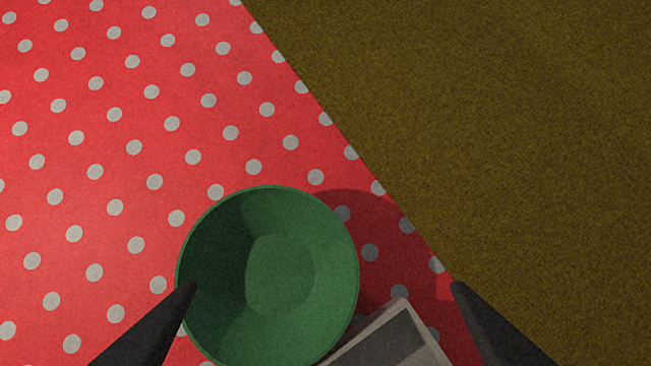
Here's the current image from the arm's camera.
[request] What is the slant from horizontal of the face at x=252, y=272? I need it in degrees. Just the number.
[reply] 0
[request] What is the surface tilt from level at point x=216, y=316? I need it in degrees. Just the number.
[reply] 47
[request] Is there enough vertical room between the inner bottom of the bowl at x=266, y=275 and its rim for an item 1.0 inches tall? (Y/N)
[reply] Y
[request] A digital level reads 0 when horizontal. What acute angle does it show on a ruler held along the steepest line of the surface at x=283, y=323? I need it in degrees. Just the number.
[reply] 41
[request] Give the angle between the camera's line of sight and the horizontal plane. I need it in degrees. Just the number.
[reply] 77
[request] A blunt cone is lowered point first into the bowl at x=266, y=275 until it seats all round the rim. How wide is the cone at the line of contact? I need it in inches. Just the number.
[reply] 6.9
